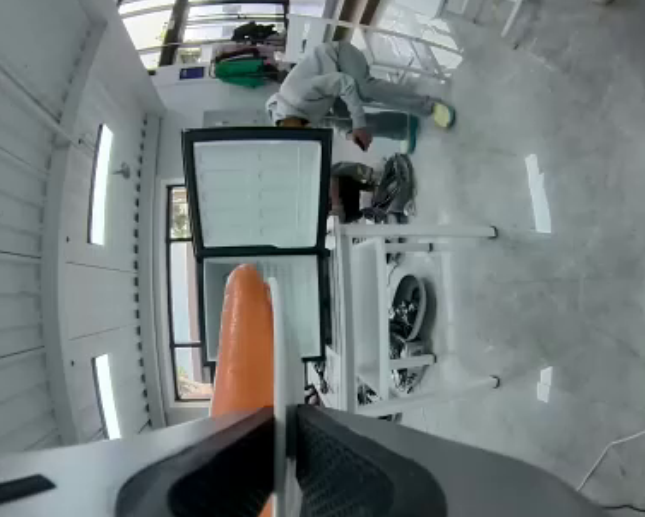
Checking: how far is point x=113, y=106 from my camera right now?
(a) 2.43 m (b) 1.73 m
a
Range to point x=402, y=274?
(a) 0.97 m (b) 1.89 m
b
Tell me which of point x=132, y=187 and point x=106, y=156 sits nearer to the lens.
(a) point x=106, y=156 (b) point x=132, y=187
a
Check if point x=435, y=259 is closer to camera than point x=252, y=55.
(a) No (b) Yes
b
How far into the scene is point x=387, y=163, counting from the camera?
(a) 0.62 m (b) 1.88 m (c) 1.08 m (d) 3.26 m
b
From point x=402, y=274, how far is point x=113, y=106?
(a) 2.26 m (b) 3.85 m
b
